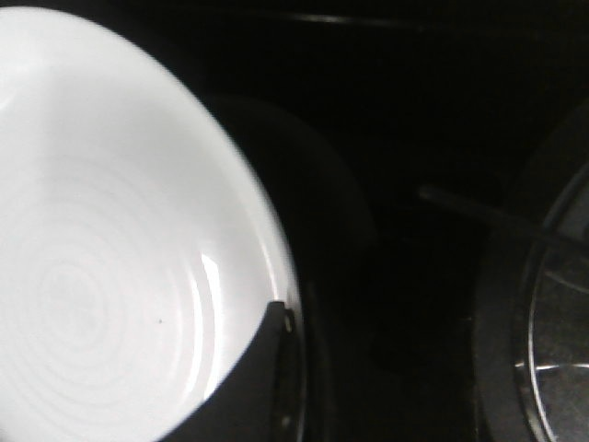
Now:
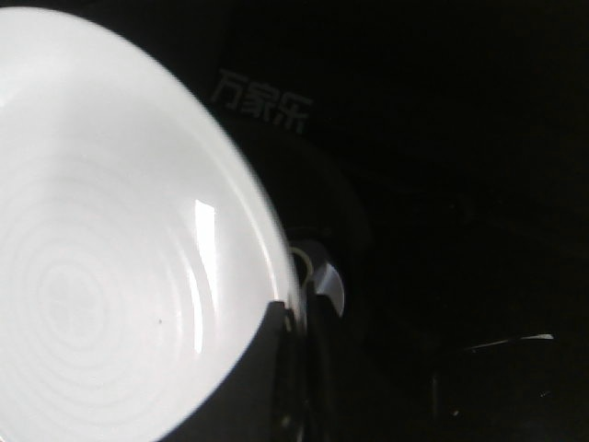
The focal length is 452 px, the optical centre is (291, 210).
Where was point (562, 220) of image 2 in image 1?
out of view
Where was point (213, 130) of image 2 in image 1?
moved
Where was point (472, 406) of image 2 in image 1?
out of view
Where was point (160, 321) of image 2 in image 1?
moved
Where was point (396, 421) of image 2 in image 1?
on the gripper
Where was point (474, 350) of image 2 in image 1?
out of view
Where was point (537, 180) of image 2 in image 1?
out of view
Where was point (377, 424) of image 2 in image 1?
on the gripper
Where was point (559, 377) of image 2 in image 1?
out of view
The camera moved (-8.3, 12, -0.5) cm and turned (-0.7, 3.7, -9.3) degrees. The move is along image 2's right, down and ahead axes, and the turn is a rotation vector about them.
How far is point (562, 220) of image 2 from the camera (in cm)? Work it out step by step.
In image 1: out of view, so can't triangulate
Estimated depth: about 16.5 cm
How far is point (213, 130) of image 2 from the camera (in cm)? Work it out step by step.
In image 1: it moved, so can't triangulate
Estimated depth: about 12.2 cm
